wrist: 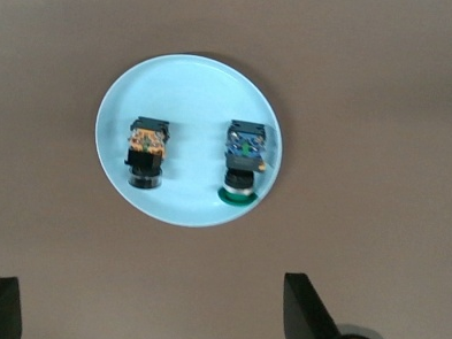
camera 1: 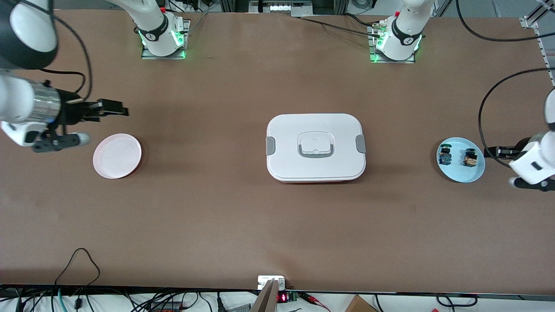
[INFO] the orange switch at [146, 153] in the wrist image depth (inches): 17
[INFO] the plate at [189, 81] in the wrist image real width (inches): 7
